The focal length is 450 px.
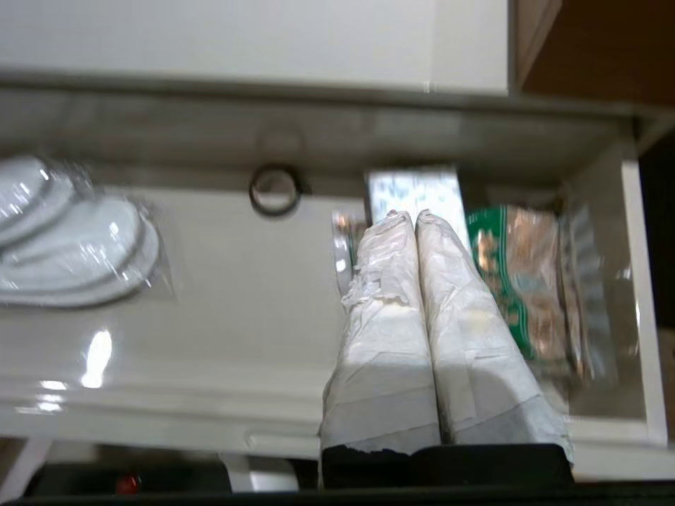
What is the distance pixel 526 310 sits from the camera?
45.0cm

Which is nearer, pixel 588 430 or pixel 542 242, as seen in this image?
pixel 588 430

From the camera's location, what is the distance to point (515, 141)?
409 millimetres

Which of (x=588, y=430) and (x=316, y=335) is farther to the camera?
(x=316, y=335)

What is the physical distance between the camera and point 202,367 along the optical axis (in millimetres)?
498

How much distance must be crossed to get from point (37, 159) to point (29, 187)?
0.035 metres

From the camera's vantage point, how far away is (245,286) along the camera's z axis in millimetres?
526

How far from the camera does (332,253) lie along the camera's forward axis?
1.741ft

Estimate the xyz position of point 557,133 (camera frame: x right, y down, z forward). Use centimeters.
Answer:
(19.2, -10.5, 38.1)

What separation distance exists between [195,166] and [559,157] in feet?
1.292

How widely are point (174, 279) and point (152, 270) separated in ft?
0.091

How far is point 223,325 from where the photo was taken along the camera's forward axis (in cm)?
51.5

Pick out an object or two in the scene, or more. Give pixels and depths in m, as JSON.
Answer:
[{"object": "leaf-print tissue pack", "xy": [414, 190], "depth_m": 0.437}, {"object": "green-labelled snack bag", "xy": [527, 281], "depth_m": 0.471}]

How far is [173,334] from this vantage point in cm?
51.3

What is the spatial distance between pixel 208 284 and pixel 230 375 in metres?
0.106

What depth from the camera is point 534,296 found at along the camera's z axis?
1.515 ft

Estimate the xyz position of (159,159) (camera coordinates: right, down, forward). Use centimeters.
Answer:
(-20.0, -10.5, 52.7)

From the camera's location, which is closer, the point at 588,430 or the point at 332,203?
the point at 588,430
